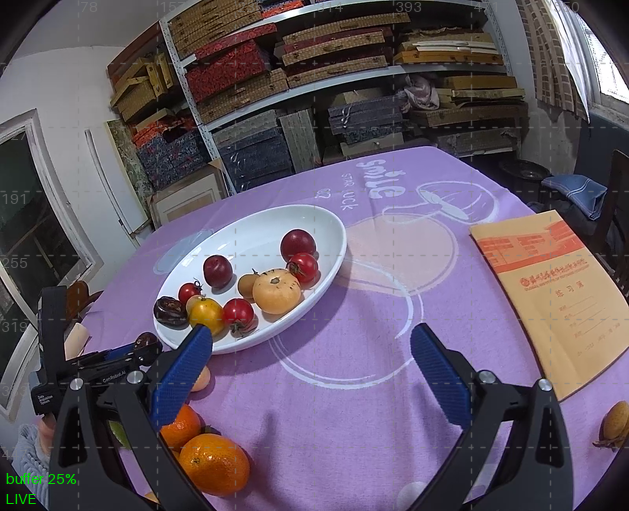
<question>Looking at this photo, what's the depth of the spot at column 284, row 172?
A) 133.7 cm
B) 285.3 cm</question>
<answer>A</answer>
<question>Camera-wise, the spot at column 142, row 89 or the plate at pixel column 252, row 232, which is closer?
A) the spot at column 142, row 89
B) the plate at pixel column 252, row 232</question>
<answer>B</answer>
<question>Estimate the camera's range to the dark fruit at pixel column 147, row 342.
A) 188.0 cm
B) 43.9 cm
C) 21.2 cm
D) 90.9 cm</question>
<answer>C</answer>
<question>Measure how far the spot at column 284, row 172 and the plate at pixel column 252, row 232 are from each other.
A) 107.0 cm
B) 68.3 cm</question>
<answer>A</answer>
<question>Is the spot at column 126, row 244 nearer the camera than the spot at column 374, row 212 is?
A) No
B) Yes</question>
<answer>A</answer>
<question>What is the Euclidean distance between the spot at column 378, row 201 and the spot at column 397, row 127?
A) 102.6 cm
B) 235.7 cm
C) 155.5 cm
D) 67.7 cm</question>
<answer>A</answer>
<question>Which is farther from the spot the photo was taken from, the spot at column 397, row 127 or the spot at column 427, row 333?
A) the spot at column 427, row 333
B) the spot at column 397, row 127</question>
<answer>B</answer>
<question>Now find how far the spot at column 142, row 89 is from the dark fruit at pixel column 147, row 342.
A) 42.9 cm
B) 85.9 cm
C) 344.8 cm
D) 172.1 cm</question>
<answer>D</answer>
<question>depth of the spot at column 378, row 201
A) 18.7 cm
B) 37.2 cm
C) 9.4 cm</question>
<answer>B</answer>
